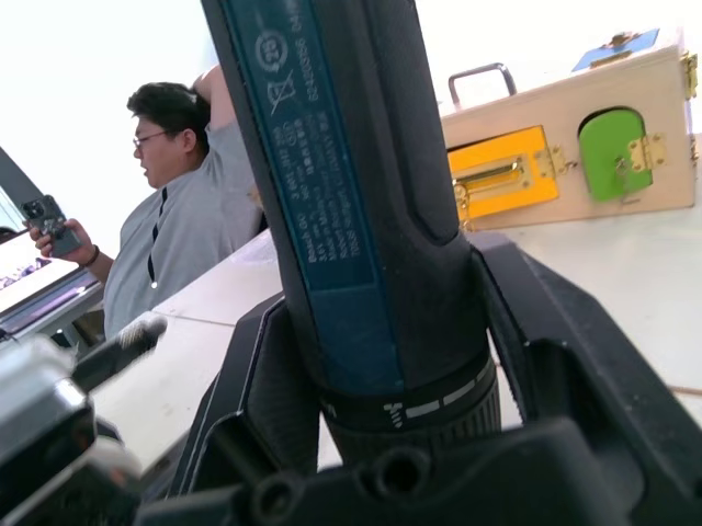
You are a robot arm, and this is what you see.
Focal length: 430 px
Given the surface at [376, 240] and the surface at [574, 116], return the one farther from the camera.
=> The surface at [574, 116].
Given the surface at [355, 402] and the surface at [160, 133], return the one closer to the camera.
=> The surface at [355, 402].
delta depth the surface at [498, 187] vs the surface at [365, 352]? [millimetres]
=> Approximately 360 mm.
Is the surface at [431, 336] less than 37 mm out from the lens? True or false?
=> False.
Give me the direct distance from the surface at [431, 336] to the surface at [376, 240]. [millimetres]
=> Approximately 19 mm.
